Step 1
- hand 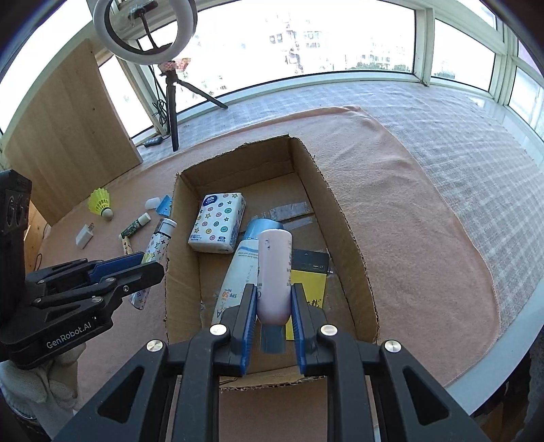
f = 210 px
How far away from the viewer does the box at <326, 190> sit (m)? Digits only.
0.198
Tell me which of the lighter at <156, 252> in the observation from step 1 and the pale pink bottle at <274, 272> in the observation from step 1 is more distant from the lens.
lighter
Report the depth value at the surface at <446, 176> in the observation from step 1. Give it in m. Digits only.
0.253
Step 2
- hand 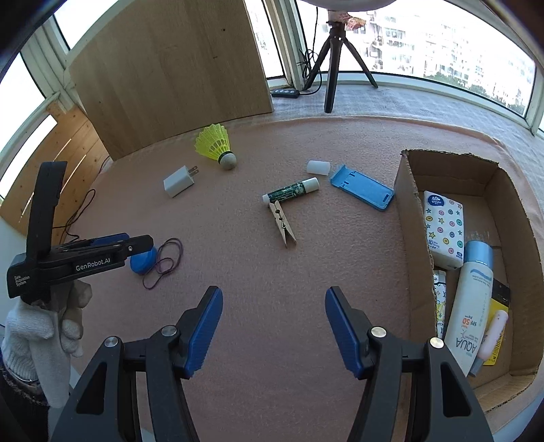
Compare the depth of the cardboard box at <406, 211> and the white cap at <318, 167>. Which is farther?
white cap
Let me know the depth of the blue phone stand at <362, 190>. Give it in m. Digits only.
0.234
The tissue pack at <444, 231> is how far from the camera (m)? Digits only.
0.152
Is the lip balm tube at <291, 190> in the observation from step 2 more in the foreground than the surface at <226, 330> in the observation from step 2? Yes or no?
No
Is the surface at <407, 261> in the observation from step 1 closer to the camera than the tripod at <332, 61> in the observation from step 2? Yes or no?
Yes
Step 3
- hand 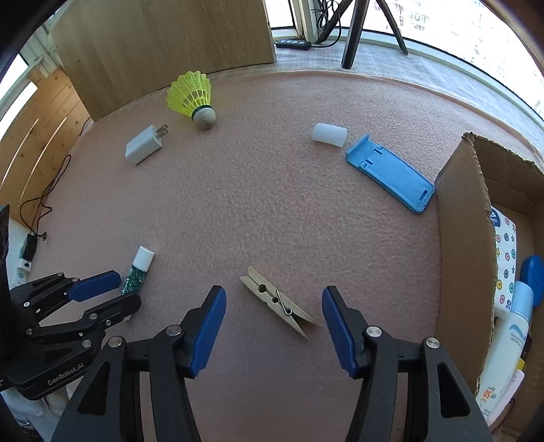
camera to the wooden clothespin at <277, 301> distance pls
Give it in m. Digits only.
0.132
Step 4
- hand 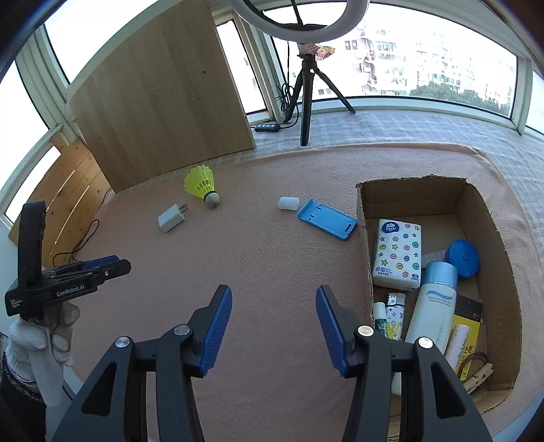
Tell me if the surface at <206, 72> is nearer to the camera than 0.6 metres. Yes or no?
Yes
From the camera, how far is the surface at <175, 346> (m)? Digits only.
0.063
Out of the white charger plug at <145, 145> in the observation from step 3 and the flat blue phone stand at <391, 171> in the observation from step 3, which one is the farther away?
white charger plug
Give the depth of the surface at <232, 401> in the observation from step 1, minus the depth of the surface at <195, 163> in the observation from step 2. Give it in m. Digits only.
-0.187
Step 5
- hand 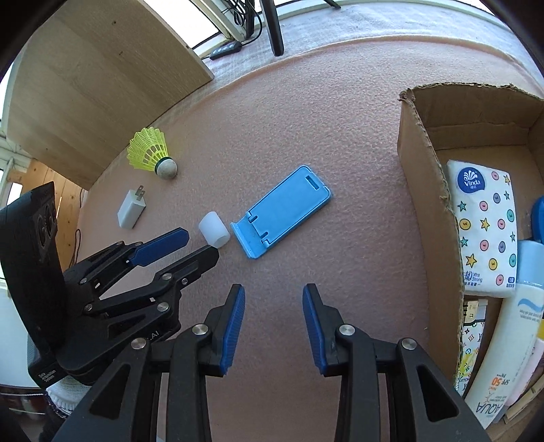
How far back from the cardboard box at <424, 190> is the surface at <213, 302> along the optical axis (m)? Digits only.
0.090
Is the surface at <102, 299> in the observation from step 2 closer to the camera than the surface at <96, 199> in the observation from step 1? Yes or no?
Yes
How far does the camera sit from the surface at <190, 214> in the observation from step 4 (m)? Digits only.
0.372
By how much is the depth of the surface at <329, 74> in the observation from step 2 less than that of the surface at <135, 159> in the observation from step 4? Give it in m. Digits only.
0.191
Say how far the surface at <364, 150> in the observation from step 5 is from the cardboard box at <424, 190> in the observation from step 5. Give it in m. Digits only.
0.070
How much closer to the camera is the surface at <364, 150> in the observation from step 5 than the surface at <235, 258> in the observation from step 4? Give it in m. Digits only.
0.148
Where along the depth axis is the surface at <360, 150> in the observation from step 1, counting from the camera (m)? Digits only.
0.305
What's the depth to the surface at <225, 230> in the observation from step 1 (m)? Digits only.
0.229
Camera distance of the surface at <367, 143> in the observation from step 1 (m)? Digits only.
0.312
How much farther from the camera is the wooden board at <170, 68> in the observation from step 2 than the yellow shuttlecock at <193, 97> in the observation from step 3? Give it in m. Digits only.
0.111
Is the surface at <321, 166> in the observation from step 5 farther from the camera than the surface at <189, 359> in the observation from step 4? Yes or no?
Yes
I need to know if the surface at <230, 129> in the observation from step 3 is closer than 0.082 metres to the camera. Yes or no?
No
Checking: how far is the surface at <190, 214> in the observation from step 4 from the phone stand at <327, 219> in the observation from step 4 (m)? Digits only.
0.248
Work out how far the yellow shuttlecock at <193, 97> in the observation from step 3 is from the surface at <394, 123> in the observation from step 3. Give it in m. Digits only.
0.222
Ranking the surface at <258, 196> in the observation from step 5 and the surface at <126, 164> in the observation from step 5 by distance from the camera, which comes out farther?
surface at <126, 164> in the observation from step 5
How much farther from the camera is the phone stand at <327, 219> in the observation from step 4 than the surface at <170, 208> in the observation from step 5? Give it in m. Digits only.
0.053
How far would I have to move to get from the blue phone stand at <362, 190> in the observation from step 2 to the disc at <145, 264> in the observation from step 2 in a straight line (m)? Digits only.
0.302
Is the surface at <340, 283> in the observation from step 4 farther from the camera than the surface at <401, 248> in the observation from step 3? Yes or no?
Yes
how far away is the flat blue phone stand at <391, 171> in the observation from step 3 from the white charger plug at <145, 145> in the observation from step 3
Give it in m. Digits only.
0.265
